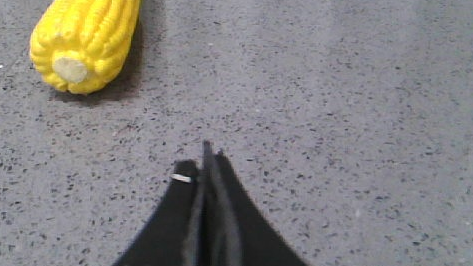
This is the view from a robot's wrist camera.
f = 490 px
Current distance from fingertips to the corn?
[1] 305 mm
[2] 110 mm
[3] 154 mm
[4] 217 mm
3
